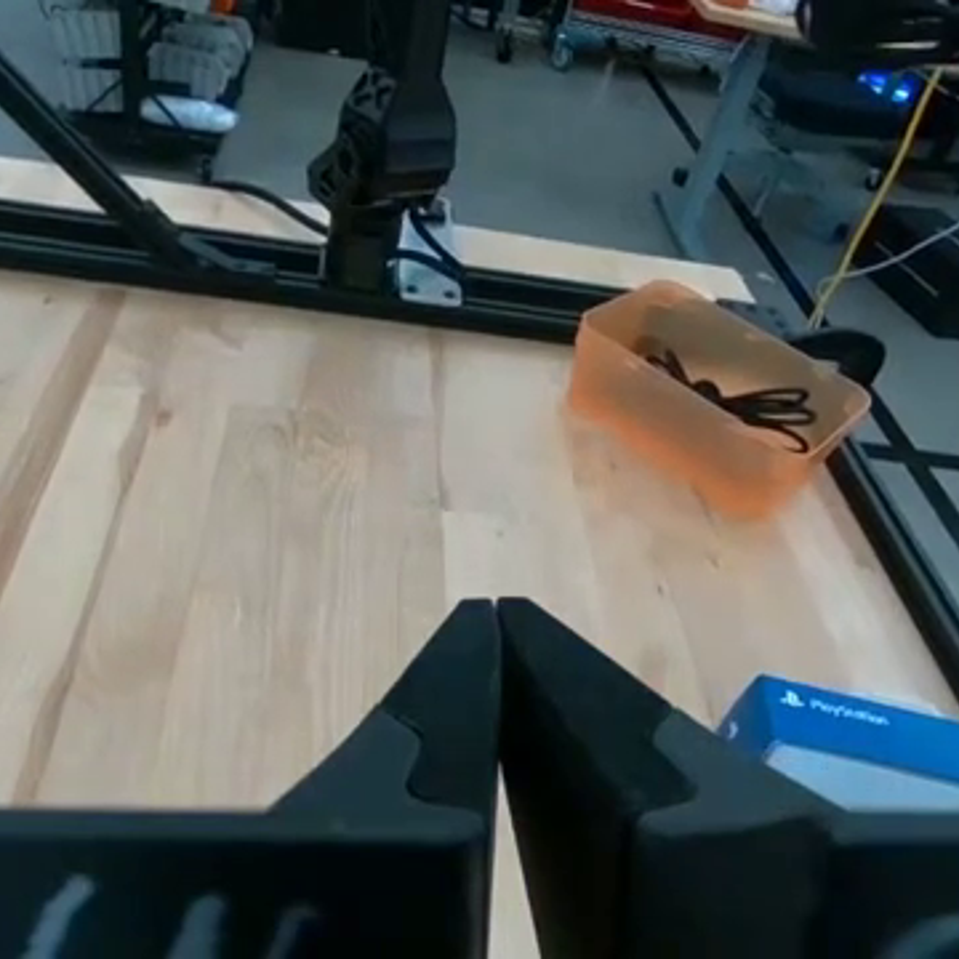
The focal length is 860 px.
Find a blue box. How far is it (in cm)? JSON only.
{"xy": [885, 757], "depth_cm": 37.5}
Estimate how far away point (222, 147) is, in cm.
272.3
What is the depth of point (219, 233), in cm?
70.3
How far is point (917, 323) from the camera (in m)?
2.704
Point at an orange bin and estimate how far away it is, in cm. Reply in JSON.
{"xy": [731, 456], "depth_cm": 57.3}
